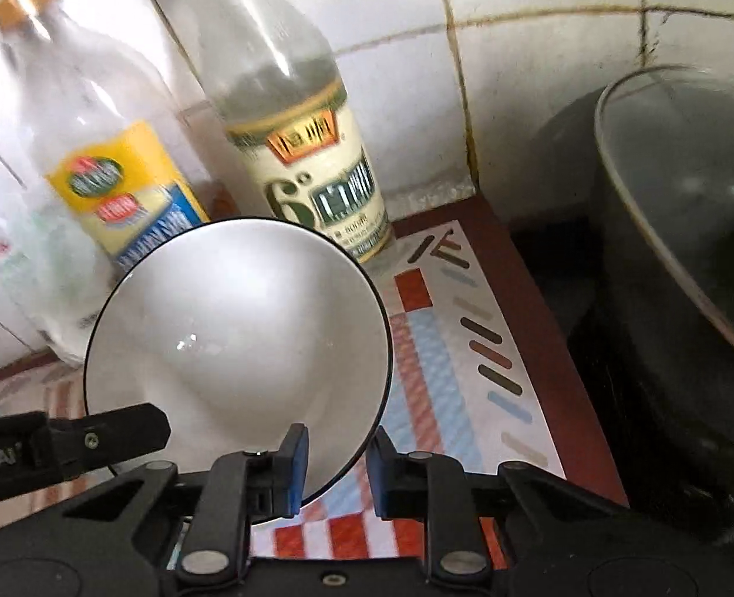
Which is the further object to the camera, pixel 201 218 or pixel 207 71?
pixel 201 218

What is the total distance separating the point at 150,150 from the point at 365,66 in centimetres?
13.4

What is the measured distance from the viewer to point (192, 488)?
79 mm

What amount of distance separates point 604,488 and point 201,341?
197 millimetres

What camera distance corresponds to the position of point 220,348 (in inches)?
6.86

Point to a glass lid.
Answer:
(706, 260)

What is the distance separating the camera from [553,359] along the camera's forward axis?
0.22m

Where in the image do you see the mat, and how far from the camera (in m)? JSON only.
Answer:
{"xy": [459, 342], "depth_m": 0.243}

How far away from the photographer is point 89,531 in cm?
5.2

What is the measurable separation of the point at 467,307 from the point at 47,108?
29.3cm

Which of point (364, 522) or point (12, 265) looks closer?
point (364, 522)

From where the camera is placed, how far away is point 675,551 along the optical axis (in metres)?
0.05

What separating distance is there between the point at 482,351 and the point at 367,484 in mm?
96

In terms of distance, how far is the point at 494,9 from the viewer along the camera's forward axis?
21.5 centimetres

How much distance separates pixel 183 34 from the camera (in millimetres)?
197

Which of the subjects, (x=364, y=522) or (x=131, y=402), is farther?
(x=364, y=522)

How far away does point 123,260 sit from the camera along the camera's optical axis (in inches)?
9.24

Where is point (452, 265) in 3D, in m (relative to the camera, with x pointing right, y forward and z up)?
(0.056, 0.279, 0.022)

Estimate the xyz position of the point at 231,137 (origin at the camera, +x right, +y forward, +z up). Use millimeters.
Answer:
(-65, 197, 81)
